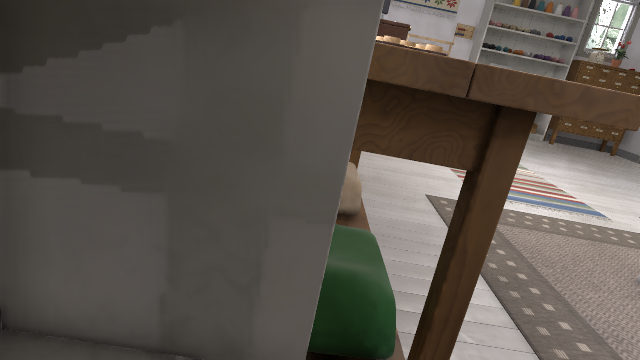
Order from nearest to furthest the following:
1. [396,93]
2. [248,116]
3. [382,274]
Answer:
[248,116] < [396,93] < [382,274]

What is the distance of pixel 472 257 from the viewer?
18.94 inches

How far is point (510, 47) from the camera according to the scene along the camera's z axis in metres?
5.644

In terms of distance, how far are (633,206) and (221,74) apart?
12.418 feet

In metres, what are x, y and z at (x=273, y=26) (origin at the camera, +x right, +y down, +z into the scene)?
(-0.030, -0.100, 0.269)

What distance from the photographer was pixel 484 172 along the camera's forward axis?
0.448 meters

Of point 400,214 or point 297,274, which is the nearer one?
point 297,274

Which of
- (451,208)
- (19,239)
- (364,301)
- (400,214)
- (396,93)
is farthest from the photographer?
(451,208)

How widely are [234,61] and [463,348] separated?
1.115 m

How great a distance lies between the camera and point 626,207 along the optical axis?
307.2 centimetres

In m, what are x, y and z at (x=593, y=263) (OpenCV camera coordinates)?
(1.253, 0.383, 1.890)

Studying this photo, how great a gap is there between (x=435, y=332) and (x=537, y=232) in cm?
191.2

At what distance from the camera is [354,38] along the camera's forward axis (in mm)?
271

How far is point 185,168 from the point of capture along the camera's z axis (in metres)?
0.299

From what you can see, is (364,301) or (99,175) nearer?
(99,175)

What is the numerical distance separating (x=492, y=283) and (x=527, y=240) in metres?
0.623

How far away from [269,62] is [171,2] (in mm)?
72

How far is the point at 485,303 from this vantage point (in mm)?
1386

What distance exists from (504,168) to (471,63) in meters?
0.139

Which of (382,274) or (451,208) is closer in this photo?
(382,274)

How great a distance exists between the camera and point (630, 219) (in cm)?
276.9

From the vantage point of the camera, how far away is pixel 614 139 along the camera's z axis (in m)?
5.742

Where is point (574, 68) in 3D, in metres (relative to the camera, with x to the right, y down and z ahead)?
(3.414, -1.496, 5.535)
